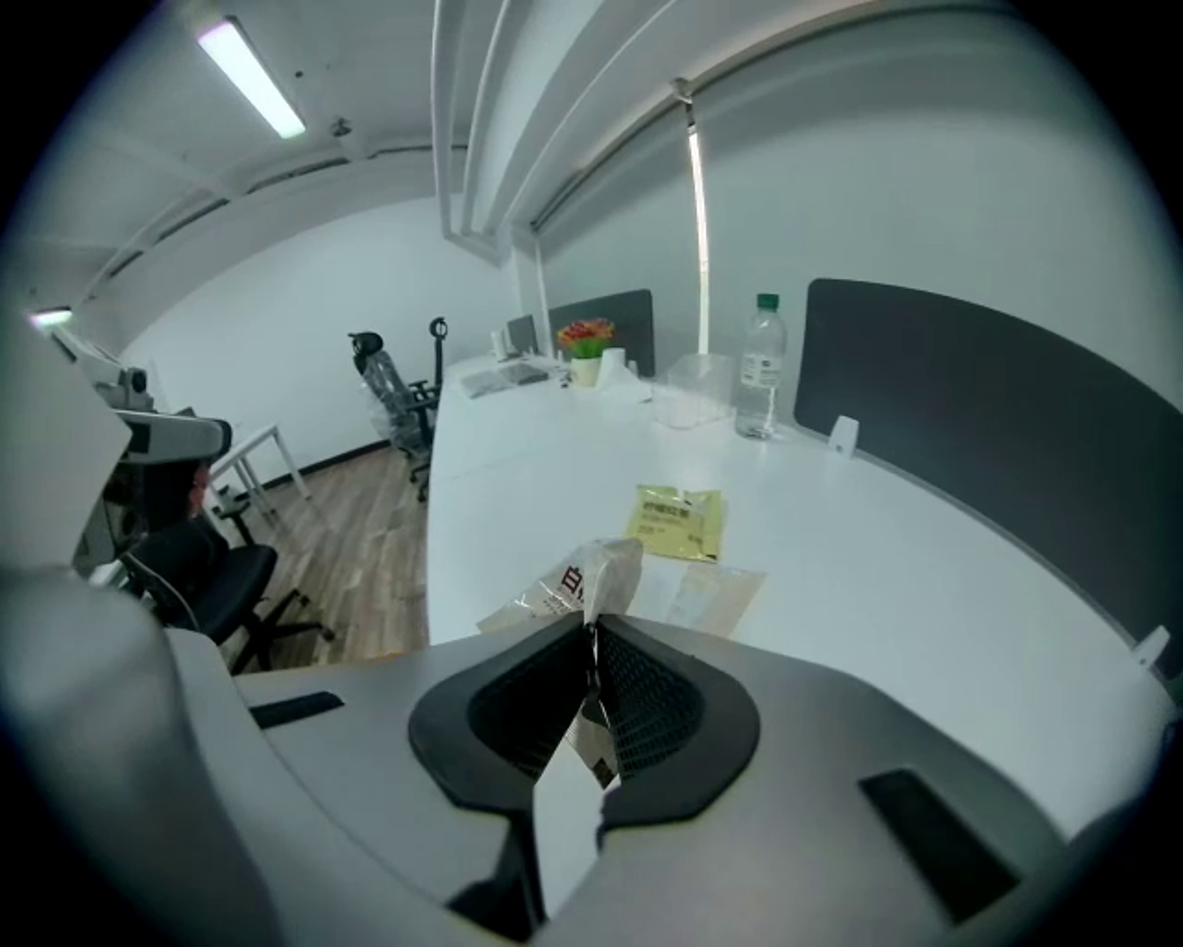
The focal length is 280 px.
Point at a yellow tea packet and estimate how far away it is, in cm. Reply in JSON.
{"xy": [679, 524], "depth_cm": 26.0}
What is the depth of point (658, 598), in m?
0.205
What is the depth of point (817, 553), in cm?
21.2
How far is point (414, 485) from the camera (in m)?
1.970
